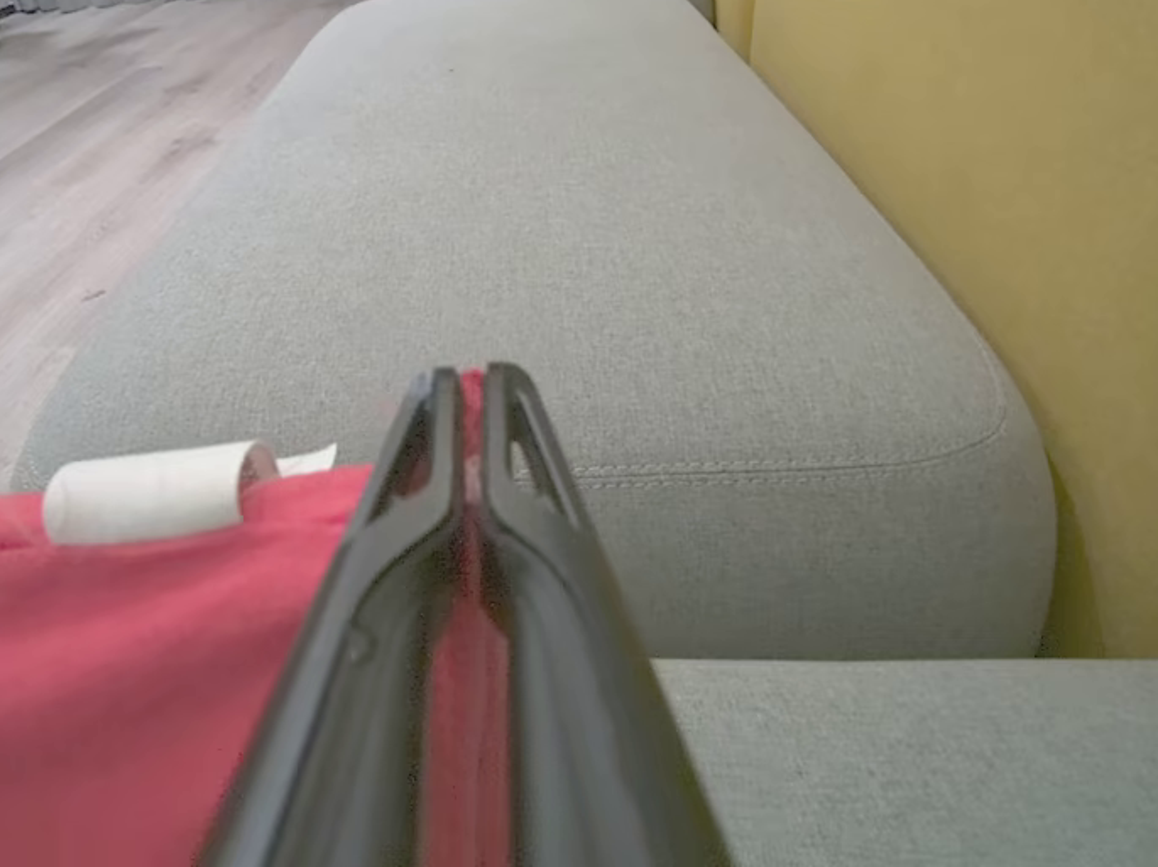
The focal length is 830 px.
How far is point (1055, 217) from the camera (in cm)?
43.5
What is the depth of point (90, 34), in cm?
301.0
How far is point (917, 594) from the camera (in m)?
0.388
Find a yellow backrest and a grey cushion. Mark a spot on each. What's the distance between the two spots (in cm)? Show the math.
Yellow backrest: pixel (1147, 10), depth ~ 36.4 cm
Grey cushion: pixel (523, 185), depth ~ 59.1 cm
Difference in the image plane ~ 26.8 cm
Depth difference = 59.1 - 36.4 = 22.7 cm
Distance = sqrt(difference in the image plane**2 + depth difference**2) = sqrt(26.8**2 + 22.7**2) = 35.1 cm
